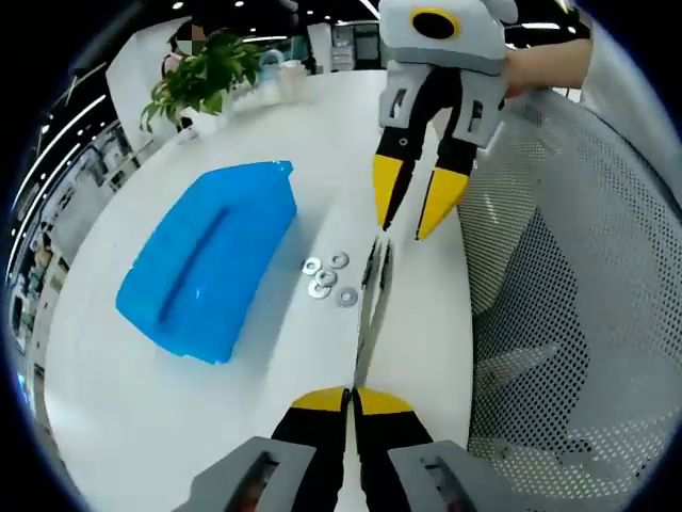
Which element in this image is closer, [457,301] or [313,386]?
[313,386]

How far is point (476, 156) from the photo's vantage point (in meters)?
0.108

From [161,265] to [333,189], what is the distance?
19.5 centimetres

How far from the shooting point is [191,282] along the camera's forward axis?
17.5 cm

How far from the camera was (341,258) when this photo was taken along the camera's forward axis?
0.577ft

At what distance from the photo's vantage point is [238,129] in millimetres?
435

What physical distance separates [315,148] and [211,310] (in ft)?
0.903

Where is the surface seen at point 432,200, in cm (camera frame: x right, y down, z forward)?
(4.7, -4.6, 12.3)

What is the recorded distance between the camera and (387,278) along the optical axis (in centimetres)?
16.3

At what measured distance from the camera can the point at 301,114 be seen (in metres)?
0.414

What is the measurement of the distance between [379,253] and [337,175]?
12.6 centimetres

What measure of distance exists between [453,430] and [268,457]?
0.108 metres

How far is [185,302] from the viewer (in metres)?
0.163

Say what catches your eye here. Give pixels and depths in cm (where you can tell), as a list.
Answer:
- chair (565, 321)
- blue container (204, 268): 18.2 cm
- tweezers (370, 293): 15.8 cm
- plant (204, 80)
- washers (327, 277): 16.7 cm
- table (321, 140): 30.6 cm

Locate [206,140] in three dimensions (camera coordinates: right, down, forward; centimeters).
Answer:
(-41.8, -39.2, 44.9)

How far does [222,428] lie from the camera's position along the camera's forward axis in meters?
0.111

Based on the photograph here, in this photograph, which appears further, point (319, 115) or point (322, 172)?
point (319, 115)
